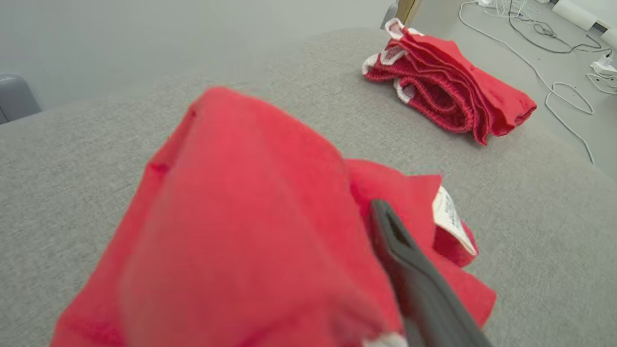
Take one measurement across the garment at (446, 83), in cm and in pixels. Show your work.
Real span ≈ 14.2 cm
Endpoints: (386, 44), (513, 128)
Span in the image = √((513 − 386)² + (128 − 44)²) = 152 px
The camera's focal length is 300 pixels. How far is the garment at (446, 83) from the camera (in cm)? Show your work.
Depth = focal length × real span ÷ span in the image = 300 × 14.2 ÷ 152 = 28.0 cm
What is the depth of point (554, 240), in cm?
24.9
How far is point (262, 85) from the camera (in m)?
0.278
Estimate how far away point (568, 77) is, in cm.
159.8
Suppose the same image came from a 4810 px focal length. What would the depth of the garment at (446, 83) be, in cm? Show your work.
Depth = focal length × real span ÷ span in the image = 4810 × 14.2 ÷ 152 = 449.4 cm
